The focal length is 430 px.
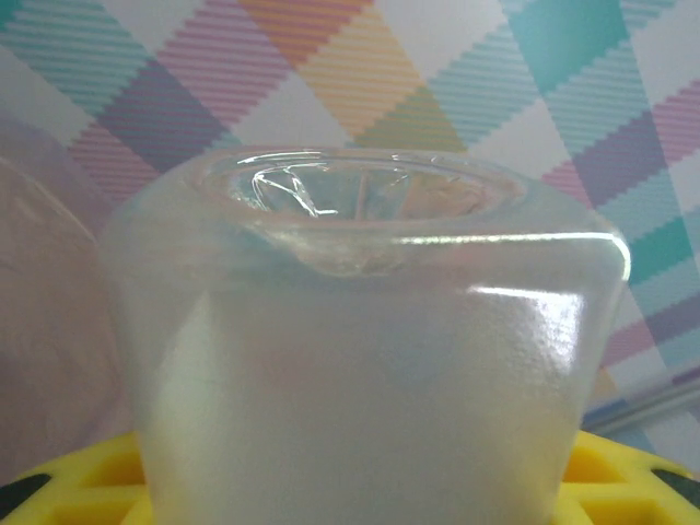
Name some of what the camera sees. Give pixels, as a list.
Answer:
- clear bottle (361, 362)

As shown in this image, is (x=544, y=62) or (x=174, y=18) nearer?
(x=174, y=18)

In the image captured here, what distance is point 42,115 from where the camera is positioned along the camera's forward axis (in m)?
0.393

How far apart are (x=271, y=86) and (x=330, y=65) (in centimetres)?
5.8

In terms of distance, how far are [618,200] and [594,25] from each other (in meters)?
0.217

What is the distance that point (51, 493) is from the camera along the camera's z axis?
57 millimetres

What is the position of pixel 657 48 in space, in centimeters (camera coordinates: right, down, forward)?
(30.6, -21.0, 41.4)

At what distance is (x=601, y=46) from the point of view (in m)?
0.408

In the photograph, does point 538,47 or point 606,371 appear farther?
point 606,371

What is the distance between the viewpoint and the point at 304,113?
1.372ft

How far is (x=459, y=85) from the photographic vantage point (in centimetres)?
41.7

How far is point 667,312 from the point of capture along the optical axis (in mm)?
662

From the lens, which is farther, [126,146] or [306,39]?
[126,146]

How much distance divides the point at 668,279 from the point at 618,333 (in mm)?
115

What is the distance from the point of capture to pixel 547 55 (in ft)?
1.337

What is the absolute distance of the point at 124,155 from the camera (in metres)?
0.425

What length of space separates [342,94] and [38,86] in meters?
0.272

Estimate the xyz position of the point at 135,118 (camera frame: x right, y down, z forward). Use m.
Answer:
(-0.198, -0.138, 0.404)
